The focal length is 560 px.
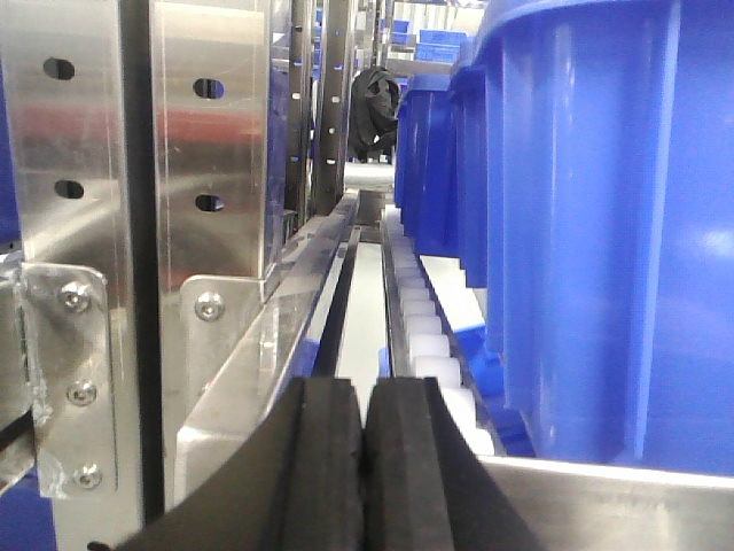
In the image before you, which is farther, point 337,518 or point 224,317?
point 224,317

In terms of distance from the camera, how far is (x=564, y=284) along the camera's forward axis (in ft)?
0.605

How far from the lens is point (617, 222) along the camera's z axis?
6.91 inches

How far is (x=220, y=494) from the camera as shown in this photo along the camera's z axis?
0.073 metres

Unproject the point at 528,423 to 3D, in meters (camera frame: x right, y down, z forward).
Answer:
(0.067, 0.066, 0.219)

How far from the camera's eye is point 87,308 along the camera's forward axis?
0.259 metres

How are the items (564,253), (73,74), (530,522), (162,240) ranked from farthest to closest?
1. (162,240)
2. (73,74)
3. (564,253)
4. (530,522)

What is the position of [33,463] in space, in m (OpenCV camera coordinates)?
(-0.160, 0.107, 0.287)

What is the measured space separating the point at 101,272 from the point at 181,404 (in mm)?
77

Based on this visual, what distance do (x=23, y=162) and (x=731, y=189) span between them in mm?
258

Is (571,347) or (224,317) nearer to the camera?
(571,347)

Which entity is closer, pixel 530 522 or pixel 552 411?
pixel 530 522

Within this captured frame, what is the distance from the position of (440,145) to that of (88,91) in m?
0.332

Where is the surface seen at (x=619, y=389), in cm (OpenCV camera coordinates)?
(8.7, 4.5, 18.5)

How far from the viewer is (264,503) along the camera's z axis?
0.232 feet

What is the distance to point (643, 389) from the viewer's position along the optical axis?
17.8cm

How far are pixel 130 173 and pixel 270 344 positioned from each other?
9.7cm

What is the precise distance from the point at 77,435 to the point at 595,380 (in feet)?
0.776

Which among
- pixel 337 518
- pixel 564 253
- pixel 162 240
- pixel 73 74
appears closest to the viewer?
pixel 337 518

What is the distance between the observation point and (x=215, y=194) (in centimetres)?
24.7

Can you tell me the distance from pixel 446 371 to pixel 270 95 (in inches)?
5.45

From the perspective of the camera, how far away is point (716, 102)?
0.527 feet

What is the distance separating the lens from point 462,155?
0.416 meters
